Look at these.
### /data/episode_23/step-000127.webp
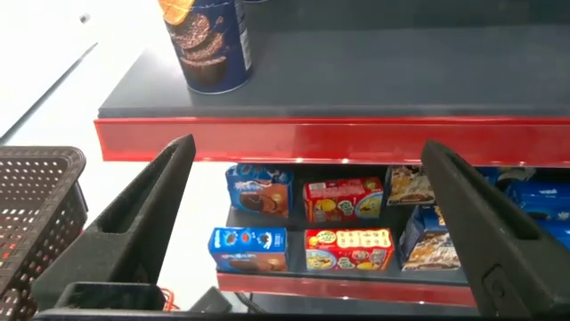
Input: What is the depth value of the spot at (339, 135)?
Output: 23.6 cm
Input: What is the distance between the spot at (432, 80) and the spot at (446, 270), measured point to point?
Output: 40.1 cm
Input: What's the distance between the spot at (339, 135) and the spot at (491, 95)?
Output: 12.8 cm
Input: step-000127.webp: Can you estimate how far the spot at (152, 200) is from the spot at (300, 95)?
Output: 18.2 cm
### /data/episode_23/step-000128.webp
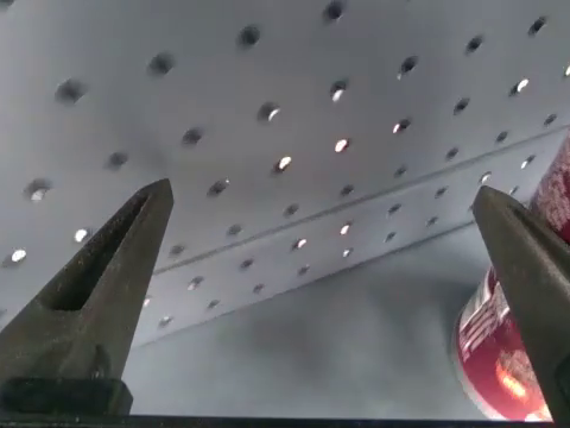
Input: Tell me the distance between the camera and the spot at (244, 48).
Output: 10.6 cm
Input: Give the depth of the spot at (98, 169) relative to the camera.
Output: 11.9 cm
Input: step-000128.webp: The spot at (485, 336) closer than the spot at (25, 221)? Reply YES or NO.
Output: NO
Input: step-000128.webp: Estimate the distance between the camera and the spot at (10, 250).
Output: 13.1 cm
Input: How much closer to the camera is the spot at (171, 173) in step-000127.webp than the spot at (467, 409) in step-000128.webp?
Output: 6.4 cm
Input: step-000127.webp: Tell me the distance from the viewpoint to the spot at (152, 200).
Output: 8.8 cm
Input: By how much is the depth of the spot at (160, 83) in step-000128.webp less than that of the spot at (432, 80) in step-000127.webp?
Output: 14.5 cm
